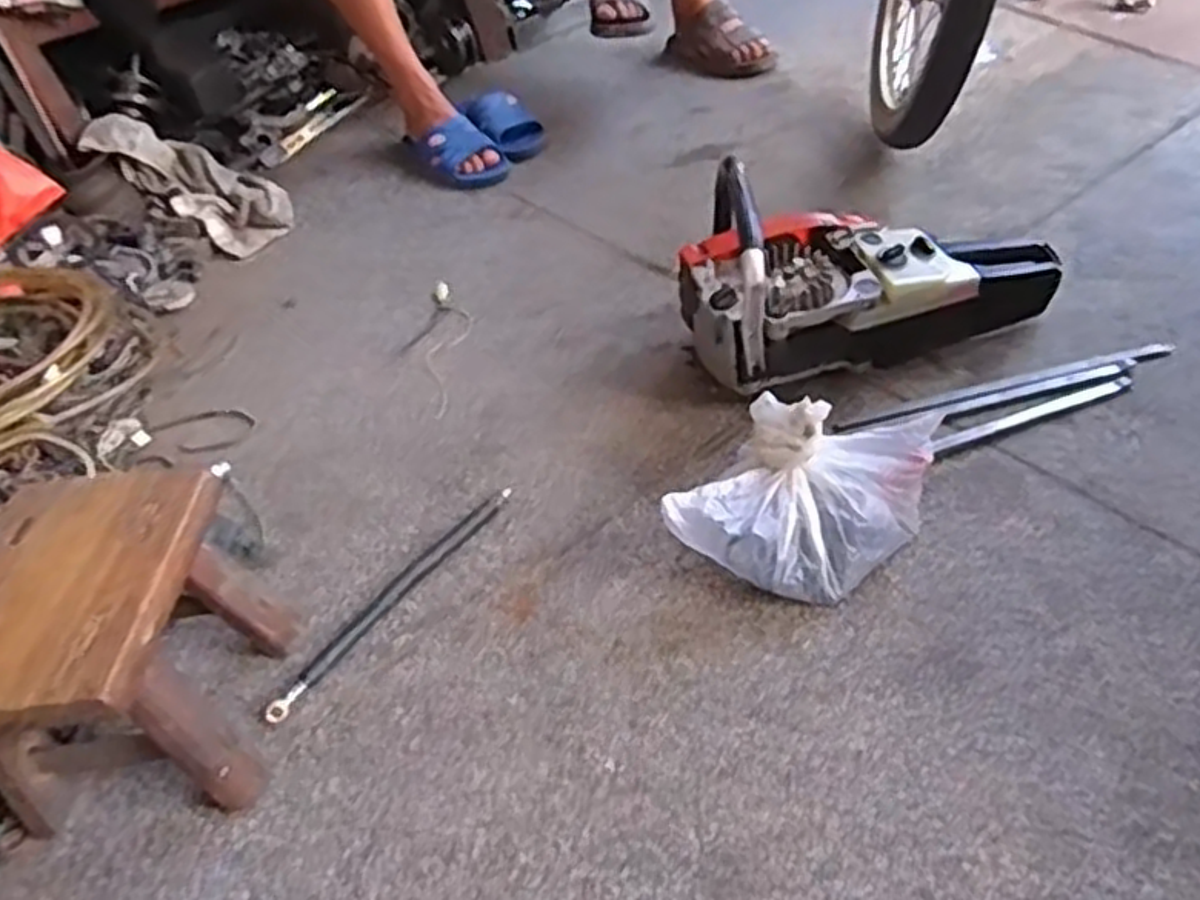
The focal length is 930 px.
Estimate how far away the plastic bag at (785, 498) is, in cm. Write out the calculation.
Edges: (660, 498), (921, 498)
Actual size ≈ 24.4 cm
Apparent size = 921 − 660 = 261 px
Distance from the camera = focal length × actual size / apparent size = 930 × 24.4 / 261 = 86.9 cm
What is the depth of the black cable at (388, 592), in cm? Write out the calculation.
Edges: (264, 721), (506, 488)
Actual size ≈ 32.3 cm
Apparent size = √((506 − 264)² + (721 − 488)²) = 336 px
Distance from the camera = focal length × actual size / apparent size = 930 × 32.3 / 336 = 89.4 cm
